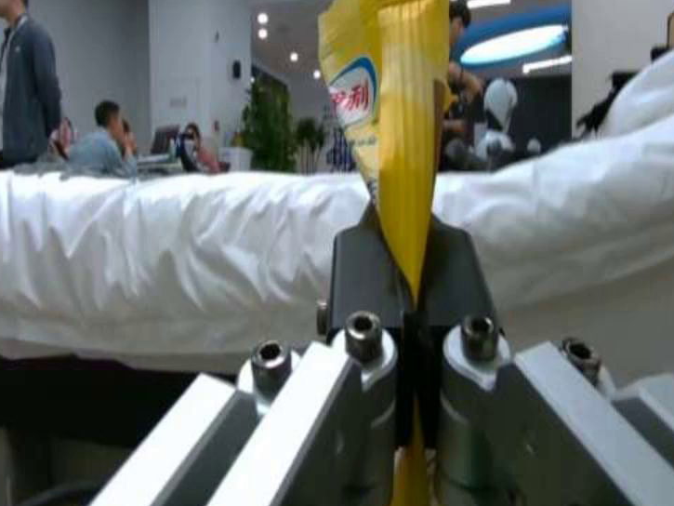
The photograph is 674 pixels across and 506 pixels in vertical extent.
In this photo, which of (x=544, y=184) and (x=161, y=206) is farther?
(x=161, y=206)

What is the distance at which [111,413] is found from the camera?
0.878 metres

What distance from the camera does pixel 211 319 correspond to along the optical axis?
0.708 m

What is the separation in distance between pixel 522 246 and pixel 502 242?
0.083 feet

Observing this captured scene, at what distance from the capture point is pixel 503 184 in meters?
0.607

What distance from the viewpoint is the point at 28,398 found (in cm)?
99.1

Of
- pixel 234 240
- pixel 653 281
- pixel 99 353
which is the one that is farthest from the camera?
pixel 99 353

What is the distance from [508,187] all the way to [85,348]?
0.752m

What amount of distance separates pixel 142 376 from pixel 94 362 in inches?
5.11

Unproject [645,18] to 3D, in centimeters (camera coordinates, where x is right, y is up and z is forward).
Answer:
(167.0, 95.3, 232.0)

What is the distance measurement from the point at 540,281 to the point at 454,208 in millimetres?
132

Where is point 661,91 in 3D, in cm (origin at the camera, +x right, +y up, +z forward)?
(51.9, 19.4, 68.8)

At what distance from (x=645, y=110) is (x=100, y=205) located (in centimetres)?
96.4

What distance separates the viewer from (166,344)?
0.744m

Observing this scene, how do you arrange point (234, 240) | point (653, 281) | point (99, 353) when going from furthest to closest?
point (99, 353) → point (234, 240) → point (653, 281)

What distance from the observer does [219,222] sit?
2.381 feet

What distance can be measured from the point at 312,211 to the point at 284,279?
0.089m

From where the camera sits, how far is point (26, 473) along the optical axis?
1073 mm

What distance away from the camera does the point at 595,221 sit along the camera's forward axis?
54.5 centimetres

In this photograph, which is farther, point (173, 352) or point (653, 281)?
point (173, 352)

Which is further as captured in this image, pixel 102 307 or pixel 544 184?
pixel 102 307

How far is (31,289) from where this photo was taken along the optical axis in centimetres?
87.3

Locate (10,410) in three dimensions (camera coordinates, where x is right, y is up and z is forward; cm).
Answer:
(-70.5, -25.5, 102.2)
